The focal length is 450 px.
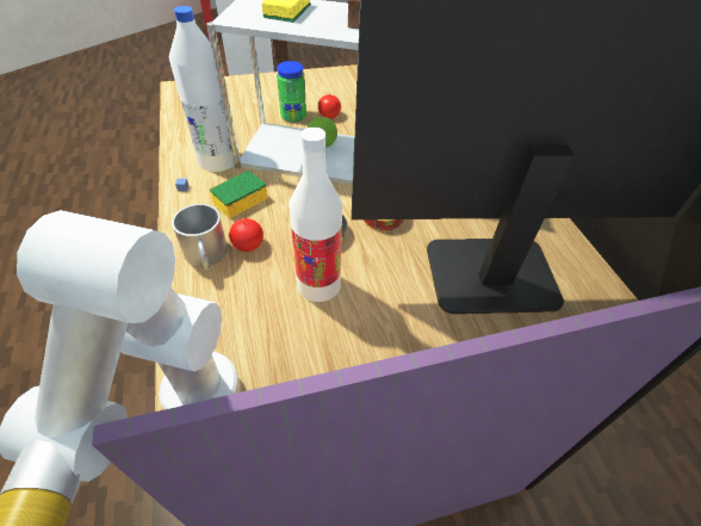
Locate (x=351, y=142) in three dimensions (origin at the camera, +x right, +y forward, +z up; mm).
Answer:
(2, 1052, 283)

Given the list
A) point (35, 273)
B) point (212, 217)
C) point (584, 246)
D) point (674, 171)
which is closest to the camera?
point (35, 273)

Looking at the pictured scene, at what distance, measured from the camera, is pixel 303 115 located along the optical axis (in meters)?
1.115

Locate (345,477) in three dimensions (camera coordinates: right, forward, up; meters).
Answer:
(-0.009, 0.750, -0.361)

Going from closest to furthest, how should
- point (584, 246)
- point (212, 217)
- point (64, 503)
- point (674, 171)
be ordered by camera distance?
point (64, 503) → point (674, 171) → point (212, 217) → point (584, 246)

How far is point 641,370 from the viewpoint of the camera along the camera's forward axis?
0.742 metres

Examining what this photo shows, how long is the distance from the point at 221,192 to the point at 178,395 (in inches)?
16.73

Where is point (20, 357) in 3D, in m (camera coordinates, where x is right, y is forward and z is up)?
(-1.188, 1.626, -0.339)

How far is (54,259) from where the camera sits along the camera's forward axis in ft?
1.130

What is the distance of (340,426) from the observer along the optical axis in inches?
22.54

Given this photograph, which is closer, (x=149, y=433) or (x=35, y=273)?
(x=35, y=273)

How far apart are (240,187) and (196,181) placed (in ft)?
0.433

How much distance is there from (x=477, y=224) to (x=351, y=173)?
0.291 m

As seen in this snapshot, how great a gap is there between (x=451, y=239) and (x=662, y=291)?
37.4 cm

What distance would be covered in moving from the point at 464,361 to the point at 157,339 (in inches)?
13.39

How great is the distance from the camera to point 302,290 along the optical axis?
0.753 m

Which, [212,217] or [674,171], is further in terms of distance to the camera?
[212,217]

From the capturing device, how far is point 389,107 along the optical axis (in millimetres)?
547

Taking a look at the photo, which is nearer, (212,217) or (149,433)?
(149,433)

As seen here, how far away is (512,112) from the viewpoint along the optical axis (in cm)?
55.9

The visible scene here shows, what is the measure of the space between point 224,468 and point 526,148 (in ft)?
1.897

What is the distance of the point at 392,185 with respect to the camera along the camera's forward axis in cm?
63.8

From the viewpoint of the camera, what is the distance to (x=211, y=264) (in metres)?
0.805
